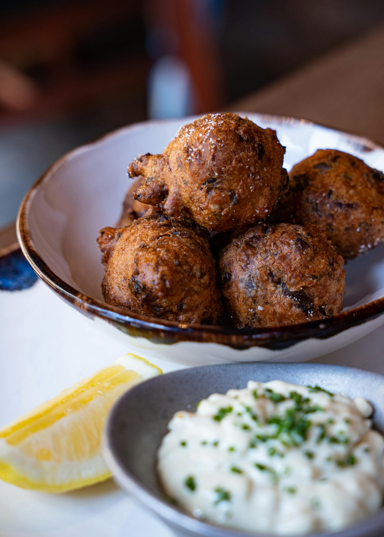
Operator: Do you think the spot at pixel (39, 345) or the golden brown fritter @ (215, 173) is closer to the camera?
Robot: the golden brown fritter @ (215, 173)
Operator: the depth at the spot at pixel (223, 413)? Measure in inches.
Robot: 10in
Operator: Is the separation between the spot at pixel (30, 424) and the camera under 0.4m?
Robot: yes
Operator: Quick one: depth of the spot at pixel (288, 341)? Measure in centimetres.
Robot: 28cm
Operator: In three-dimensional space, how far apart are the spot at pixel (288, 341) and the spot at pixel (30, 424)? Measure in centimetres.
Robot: 9cm
